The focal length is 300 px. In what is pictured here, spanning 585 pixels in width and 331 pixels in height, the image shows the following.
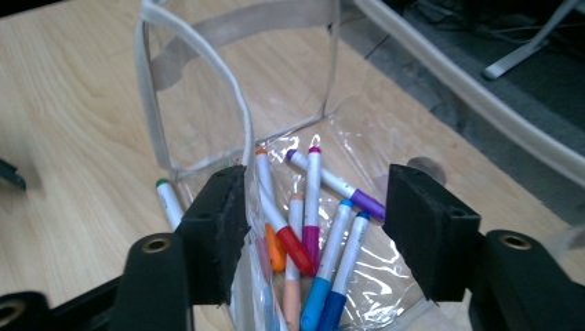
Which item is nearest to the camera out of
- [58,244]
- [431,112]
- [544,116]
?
[58,244]

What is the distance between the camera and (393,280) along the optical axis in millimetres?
298

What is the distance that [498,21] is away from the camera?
5.576ft

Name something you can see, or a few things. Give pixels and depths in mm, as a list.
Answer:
- markers (311, 228): 297 mm

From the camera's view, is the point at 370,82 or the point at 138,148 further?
the point at 370,82

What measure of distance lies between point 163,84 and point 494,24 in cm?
207.1

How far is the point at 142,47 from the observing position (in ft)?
0.571

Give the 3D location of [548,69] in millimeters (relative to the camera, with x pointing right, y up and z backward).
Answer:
(1319, 494, -1533)

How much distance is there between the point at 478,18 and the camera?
1.607m

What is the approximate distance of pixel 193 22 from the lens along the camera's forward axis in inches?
9.53

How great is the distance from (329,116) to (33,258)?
349mm

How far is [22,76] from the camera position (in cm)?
38.6

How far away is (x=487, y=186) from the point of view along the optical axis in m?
0.363

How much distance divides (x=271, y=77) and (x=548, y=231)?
1.272 feet

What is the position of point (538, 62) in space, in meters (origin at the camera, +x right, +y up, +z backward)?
(1.286, 0.537, -1.552)

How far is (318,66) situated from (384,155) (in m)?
0.169

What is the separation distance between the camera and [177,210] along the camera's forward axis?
0.300m

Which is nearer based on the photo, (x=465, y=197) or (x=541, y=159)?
(x=541, y=159)
